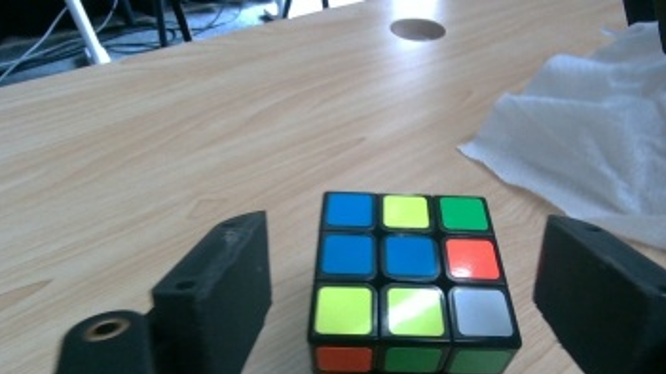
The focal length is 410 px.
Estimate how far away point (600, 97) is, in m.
0.214
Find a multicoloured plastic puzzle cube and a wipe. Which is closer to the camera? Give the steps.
Multicoloured plastic puzzle cube: pixel (414, 333), depth: about 10.6 cm
Wipe: pixel (591, 139), depth: about 21.3 cm
Compare the depths: 10.6 < 21.3
Closer to the camera: multicoloured plastic puzzle cube
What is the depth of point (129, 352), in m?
0.058
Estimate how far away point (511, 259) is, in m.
0.195
